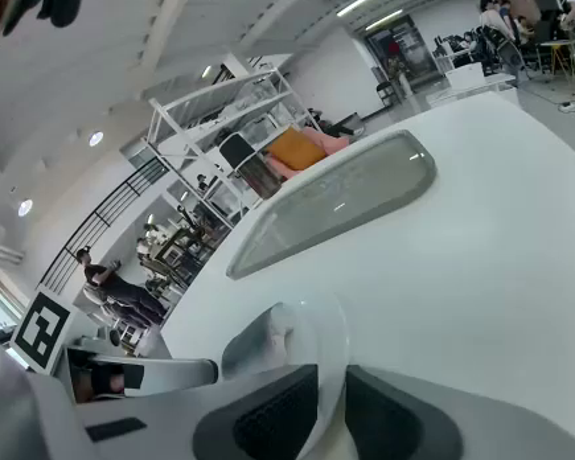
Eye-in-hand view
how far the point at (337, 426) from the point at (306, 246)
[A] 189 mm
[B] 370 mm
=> A
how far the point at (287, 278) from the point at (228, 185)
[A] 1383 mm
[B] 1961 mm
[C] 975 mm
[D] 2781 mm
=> B
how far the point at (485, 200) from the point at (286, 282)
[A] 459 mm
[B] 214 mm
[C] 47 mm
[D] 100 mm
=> B
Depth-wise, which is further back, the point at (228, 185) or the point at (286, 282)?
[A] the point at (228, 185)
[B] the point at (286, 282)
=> A
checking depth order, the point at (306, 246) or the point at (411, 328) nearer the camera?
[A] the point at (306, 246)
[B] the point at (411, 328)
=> B
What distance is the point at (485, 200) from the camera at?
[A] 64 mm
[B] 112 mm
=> B
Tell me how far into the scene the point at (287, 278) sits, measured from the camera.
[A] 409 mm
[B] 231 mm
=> B
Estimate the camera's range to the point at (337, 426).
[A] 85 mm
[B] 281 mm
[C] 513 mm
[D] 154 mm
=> A
